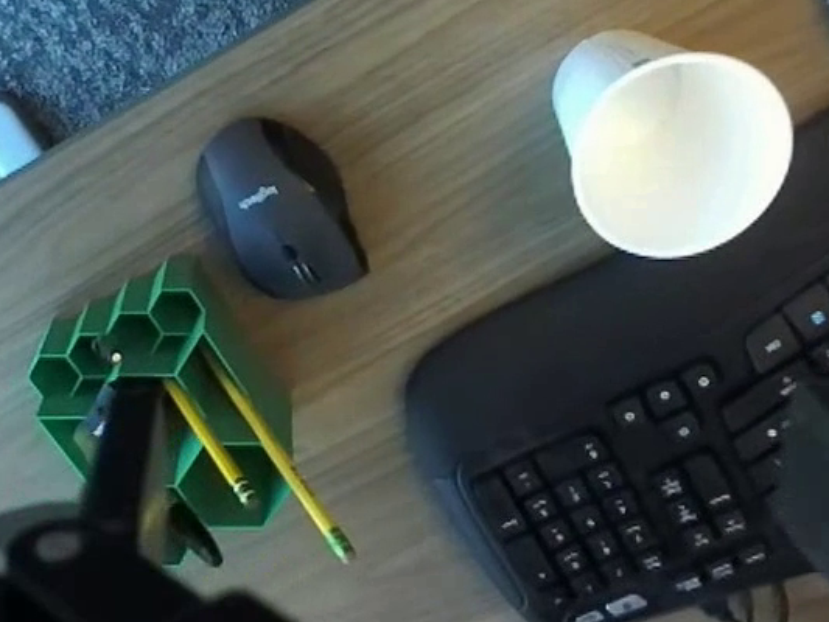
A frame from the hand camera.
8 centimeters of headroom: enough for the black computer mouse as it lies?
Yes.
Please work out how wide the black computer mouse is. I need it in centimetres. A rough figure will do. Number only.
7
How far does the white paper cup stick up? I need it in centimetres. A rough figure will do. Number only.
11
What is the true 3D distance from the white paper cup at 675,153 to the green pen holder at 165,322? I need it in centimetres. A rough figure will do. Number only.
26
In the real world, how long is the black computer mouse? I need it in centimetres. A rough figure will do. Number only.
10
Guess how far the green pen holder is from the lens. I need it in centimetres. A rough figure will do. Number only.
58
